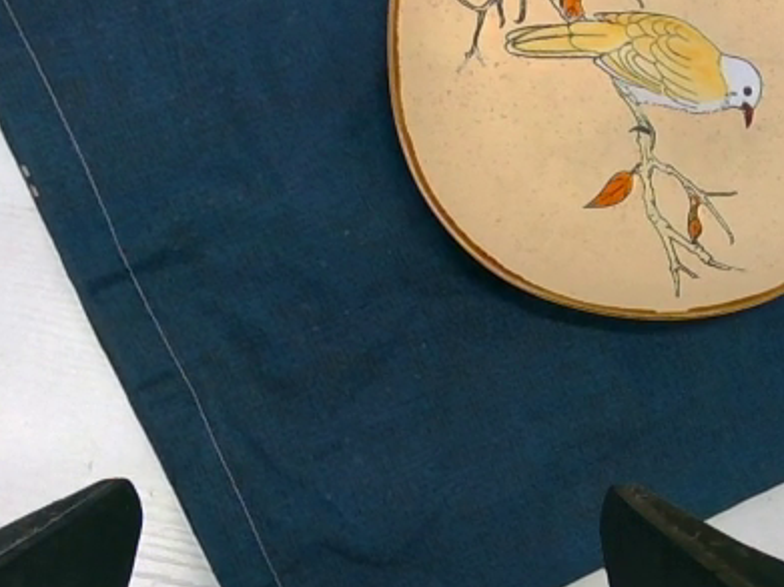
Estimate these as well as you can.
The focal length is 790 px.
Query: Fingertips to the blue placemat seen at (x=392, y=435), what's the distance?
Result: 0.148 meters
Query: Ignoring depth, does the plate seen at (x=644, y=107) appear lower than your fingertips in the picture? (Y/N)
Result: N
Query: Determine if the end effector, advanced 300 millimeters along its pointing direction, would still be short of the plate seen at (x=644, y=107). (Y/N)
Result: N
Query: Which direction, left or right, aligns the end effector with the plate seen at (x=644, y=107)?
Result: Right
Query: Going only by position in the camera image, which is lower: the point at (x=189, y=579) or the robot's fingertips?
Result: The point at (x=189, y=579)
